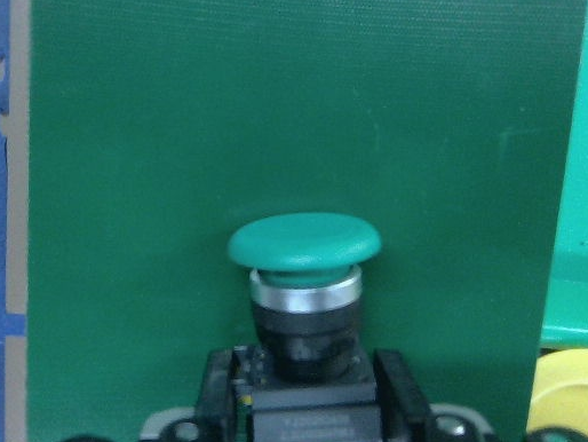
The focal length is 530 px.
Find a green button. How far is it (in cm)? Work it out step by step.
Pixel: (301, 250)
Opposite edges: (229, 250), (379, 250)
Apparent size = 379 − 229 = 150 px
Physical size ≈ 3.9 cm
Depth = focal length × physical size / apparent size = 530 × 3.9 / 150 = 13.8 cm
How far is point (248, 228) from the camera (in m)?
0.142
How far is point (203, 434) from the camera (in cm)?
11.0
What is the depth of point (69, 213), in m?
0.146
